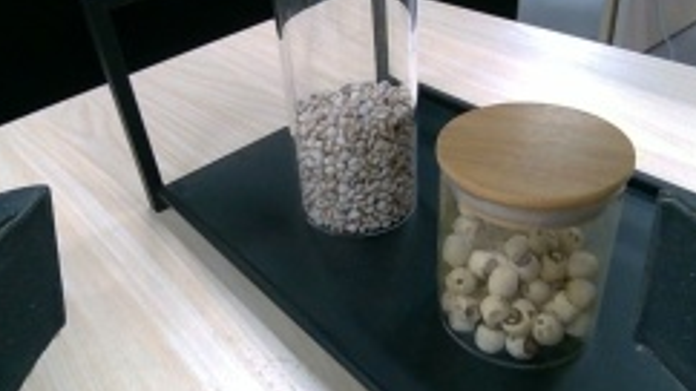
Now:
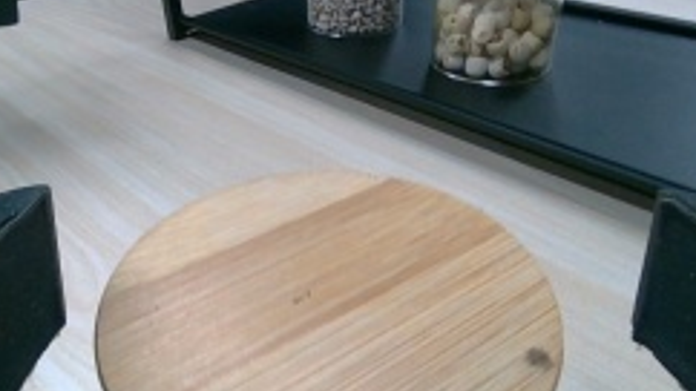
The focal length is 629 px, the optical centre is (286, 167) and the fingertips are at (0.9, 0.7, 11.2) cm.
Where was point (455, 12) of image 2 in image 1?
[463, 267]
